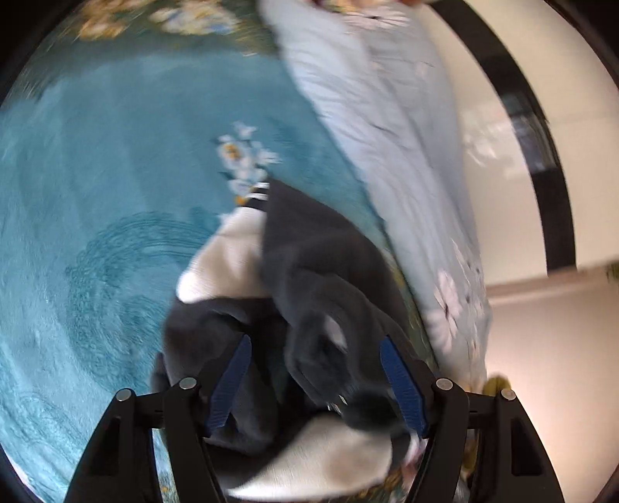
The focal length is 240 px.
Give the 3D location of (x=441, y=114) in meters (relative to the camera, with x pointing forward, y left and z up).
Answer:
(0.608, -0.452, 0.548)

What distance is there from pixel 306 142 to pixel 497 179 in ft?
4.776

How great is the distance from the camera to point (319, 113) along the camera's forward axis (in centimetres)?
38.0

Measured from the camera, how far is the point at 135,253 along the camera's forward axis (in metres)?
0.169

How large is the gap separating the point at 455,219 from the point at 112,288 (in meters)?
0.923

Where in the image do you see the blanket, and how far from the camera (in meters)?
(116, 193), 0.158 meters

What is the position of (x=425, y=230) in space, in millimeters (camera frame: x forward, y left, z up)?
(469, -245, 86)

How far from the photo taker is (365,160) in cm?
40.8

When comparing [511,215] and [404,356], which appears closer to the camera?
[404,356]

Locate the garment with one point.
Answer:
(321, 278)

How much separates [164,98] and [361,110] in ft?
1.169

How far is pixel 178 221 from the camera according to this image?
202 millimetres

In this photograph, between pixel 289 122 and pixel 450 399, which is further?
pixel 289 122

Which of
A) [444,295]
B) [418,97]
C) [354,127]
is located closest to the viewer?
[354,127]

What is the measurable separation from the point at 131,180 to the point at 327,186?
276 millimetres

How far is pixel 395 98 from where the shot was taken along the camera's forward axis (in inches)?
16.86

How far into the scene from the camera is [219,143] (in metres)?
0.241

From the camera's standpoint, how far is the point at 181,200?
0.206m

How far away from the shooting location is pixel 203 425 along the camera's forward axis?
5.8 centimetres

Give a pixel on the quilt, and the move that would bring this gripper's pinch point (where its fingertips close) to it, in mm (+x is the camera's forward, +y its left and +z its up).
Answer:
(387, 136), offset (299, -159, 321)
